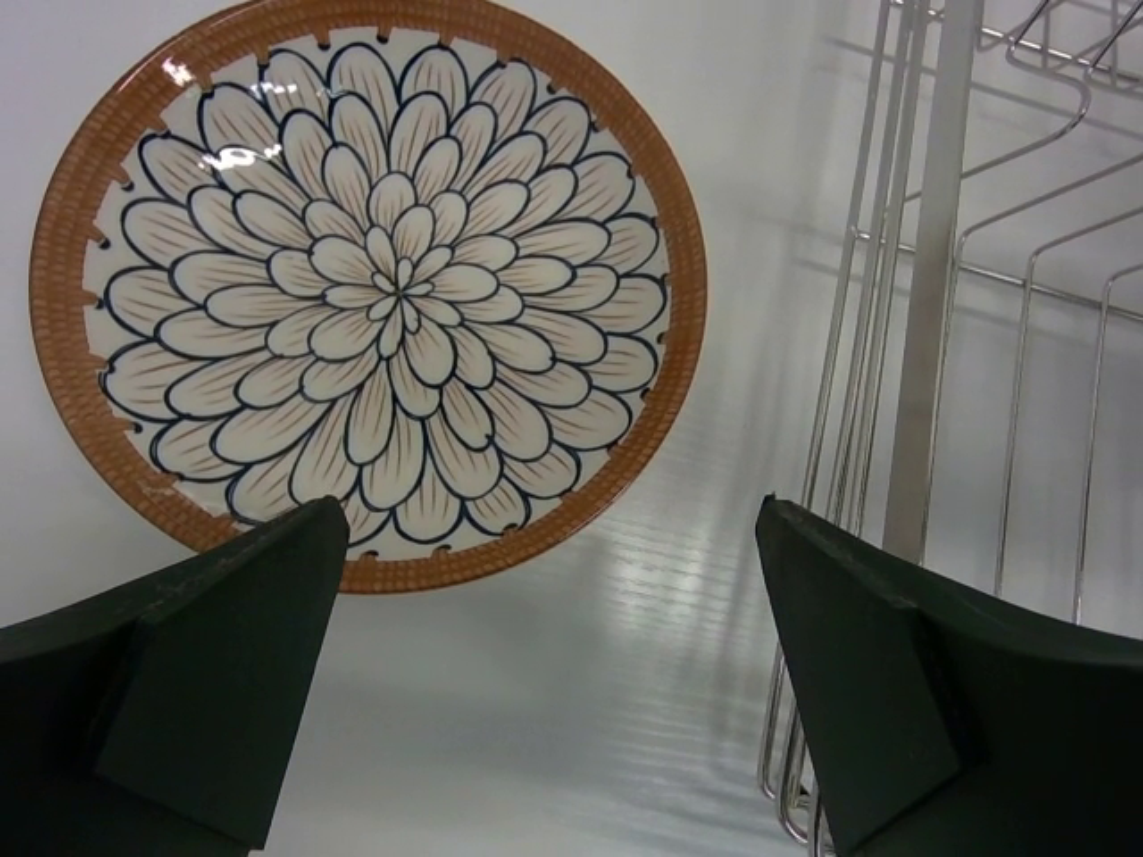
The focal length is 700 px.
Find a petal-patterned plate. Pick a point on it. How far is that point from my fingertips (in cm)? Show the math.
Where the fingertips would meet: at (546, 516), depth ≈ 14.9 cm
Petal-patterned plate: at (372, 295), depth ≈ 24.3 cm
Forward = object depth − fingertip depth = 24.3 − 14.9 = 9.4 cm
Right of the fingertips ≈ -6.5 cm
Down from the fingertips ≈ -6.5 cm
Total distance = √(forward² + right² + down²) = √(9.4² + (-6.5)² + (-6.5)²) = 13.1 cm
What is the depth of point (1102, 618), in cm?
26.4
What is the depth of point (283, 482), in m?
0.220
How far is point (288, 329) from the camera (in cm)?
23.7
